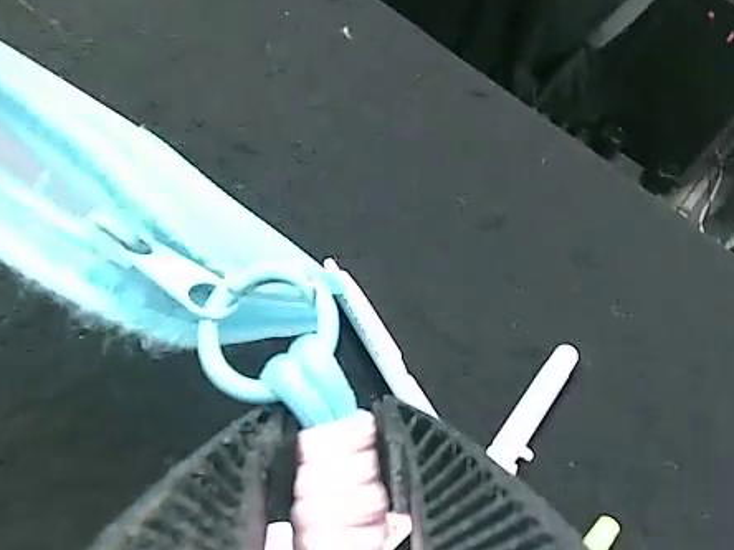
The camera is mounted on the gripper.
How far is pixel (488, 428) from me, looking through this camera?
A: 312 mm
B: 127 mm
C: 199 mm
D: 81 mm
A
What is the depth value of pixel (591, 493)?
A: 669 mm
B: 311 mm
B
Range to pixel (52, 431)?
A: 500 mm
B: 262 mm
B
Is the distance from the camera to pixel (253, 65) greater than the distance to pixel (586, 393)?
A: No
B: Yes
B
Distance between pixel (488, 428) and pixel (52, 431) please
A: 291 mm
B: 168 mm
B
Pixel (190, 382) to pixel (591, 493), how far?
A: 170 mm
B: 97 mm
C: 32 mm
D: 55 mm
A
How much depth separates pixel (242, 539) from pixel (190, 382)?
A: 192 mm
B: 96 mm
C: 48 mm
A
